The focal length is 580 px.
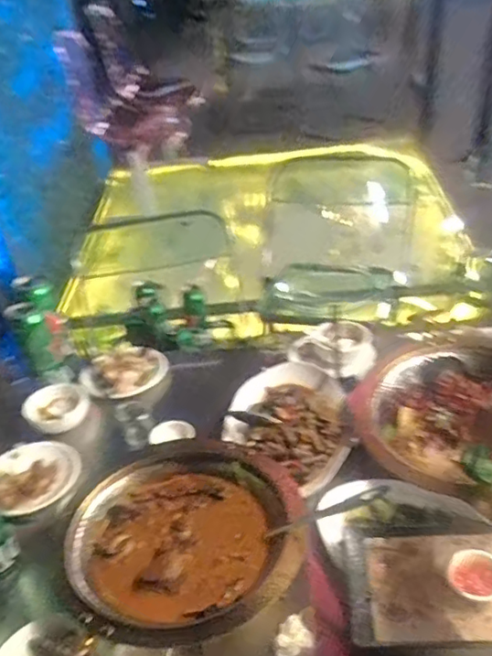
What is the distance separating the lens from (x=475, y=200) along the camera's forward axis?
203.3cm

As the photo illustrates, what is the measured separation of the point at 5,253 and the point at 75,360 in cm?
148.6

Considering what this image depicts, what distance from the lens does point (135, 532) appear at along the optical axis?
0.806 metres

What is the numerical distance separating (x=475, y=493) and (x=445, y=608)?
0.185 metres

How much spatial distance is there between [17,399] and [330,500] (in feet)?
2.239

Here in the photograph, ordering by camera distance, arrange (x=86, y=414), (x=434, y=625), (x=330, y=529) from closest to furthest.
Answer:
(x=434, y=625)
(x=330, y=529)
(x=86, y=414)

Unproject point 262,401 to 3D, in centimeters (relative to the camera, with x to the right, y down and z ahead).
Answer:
(3.0, 13.7, 102.4)

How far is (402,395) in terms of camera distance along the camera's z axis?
36.89 inches

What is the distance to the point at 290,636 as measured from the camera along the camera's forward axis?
0.660 metres

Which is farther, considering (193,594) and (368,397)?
(368,397)

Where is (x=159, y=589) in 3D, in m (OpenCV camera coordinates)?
(-0.119, 0.358, 0.737)

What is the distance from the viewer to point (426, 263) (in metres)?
2.578

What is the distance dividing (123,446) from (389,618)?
0.602 meters

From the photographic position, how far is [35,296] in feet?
3.641

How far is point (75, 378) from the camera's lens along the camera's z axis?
1130 mm

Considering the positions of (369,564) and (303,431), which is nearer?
(369,564)

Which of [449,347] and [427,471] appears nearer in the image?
[427,471]

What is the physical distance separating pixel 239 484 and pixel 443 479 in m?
0.297

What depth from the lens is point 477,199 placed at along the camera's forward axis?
2023 mm

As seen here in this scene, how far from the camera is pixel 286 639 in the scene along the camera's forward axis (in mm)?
656

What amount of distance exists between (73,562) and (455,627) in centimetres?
49.9

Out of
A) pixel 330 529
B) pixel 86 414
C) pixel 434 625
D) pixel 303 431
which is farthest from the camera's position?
pixel 86 414

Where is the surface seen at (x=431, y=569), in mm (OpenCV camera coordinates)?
(233, 304, 675)
